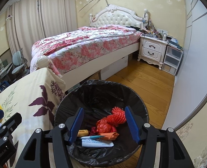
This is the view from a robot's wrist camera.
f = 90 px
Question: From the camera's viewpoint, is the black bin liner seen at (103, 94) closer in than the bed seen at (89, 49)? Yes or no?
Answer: yes

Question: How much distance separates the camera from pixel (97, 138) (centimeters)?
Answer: 22.7cm

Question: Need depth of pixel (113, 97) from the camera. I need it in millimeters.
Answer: 326mm

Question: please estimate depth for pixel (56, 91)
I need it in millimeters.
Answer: 327mm

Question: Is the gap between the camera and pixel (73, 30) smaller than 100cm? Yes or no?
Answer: no

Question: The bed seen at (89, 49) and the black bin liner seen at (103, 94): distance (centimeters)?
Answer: 56.7cm

